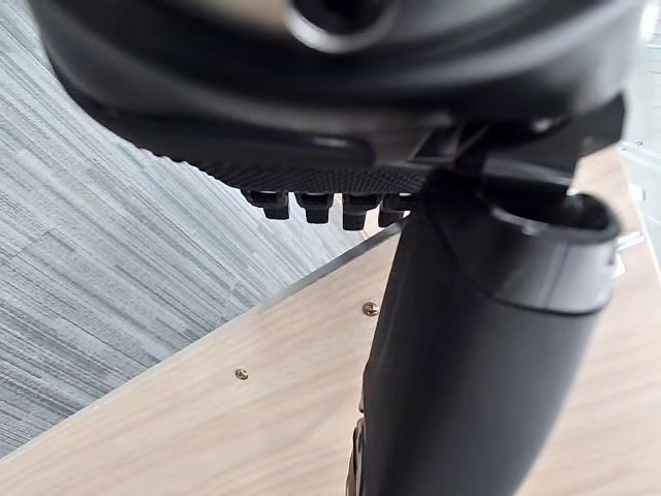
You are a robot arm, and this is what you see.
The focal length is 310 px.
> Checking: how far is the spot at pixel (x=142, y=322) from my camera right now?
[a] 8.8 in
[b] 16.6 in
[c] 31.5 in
[c]
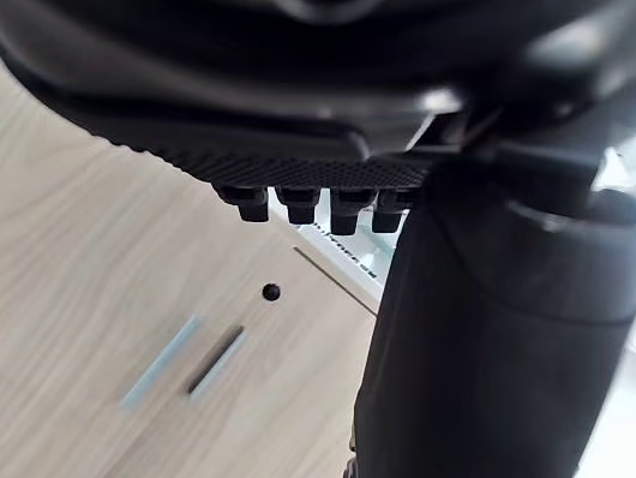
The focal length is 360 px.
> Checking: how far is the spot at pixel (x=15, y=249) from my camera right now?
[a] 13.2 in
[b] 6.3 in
[a]
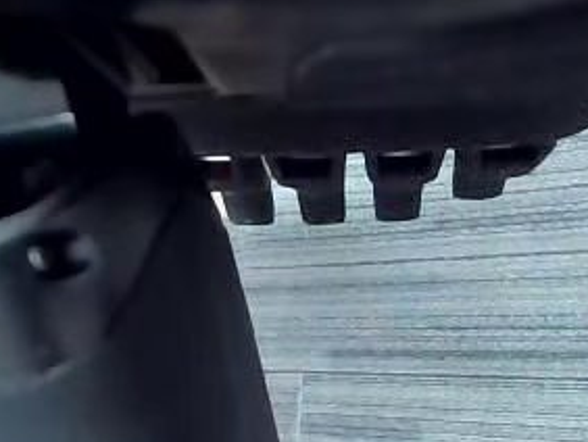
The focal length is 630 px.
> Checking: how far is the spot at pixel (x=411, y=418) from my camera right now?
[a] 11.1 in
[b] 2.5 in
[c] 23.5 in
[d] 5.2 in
[c]
